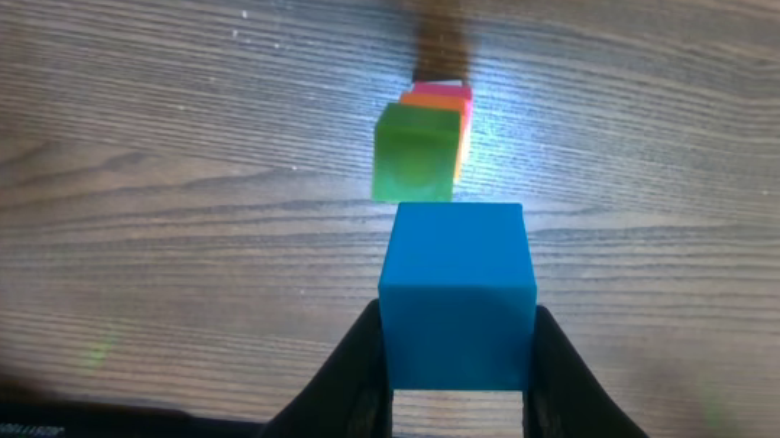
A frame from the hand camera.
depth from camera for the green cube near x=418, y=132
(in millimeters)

144 mm

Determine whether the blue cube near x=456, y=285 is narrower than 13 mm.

no

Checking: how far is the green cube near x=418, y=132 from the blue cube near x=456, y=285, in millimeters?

76 mm

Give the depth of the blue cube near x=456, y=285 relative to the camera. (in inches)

3.0 in

